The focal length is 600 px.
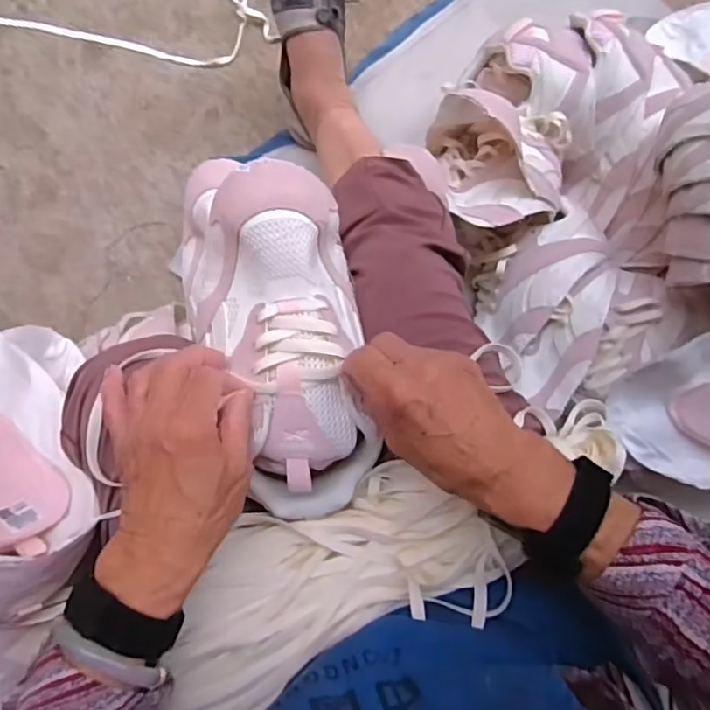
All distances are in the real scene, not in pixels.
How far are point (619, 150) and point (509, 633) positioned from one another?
1.806 feet

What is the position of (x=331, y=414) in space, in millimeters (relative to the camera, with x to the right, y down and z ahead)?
(-16, 40, 405)

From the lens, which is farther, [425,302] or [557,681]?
[425,302]

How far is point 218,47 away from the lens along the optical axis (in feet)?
2.704

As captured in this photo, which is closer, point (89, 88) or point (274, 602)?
point (274, 602)

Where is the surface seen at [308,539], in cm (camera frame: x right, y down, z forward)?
(-3.4, 13.4, 43.6)

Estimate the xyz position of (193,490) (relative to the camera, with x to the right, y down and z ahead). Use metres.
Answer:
(-0.089, 0.074, 0.332)

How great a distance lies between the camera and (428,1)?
82.5cm

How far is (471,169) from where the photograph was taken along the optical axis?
0.644 metres

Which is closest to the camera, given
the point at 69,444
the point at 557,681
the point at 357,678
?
the point at 557,681

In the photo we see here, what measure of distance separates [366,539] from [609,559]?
17.2cm

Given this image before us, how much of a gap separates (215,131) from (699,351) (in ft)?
2.126

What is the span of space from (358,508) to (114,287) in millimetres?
532

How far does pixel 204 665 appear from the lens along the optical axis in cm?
39.6

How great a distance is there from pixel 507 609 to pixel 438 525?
0.227 ft

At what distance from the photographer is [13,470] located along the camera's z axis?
0.475 m

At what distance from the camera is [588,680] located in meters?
0.348

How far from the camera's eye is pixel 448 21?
813 mm

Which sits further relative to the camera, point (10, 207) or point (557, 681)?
point (10, 207)

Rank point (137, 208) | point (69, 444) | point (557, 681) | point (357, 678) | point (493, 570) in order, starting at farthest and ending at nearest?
1. point (137, 208)
2. point (69, 444)
3. point (493, 570)
4. point (357, 678)
5. point (557, 681)

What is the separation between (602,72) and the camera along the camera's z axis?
2.111ft

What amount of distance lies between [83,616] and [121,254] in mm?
595

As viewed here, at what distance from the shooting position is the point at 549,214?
2.198 feet
